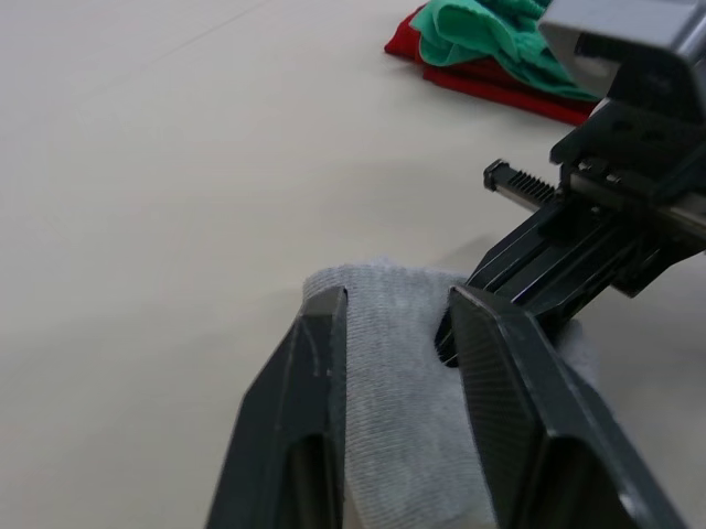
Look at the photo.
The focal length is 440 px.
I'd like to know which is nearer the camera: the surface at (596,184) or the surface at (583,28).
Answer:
The surface at (583,28).
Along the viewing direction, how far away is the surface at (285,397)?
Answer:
Approximately 6.2 centimetres.
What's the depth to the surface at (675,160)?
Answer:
Approximately 12.4 centimetres.
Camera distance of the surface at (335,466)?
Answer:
Approximately 6.1 centimetres.
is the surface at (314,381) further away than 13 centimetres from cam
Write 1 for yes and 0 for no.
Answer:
0
